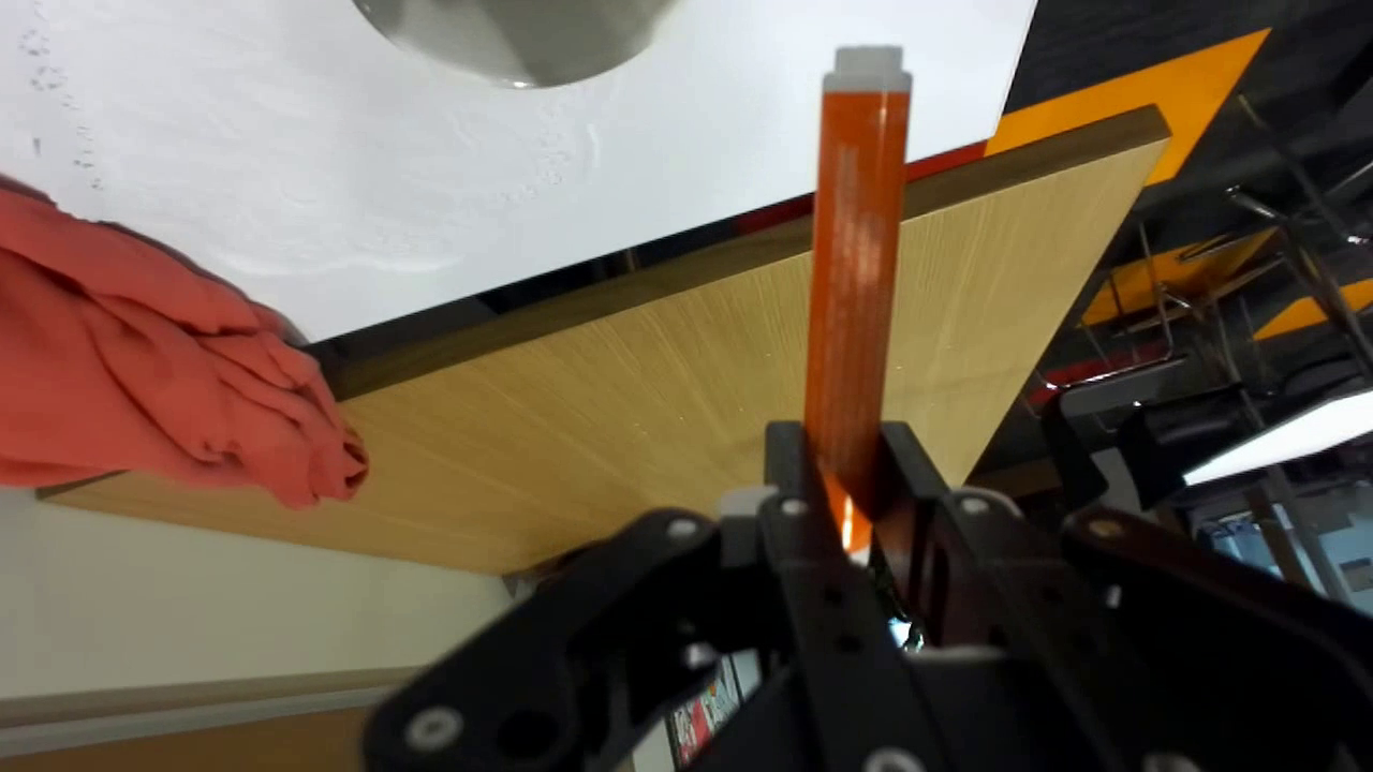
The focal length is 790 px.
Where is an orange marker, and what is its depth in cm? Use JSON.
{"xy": [865, 108], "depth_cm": 13.6}
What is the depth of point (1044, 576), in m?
0.10
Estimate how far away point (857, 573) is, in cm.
10.3
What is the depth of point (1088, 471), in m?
2.49
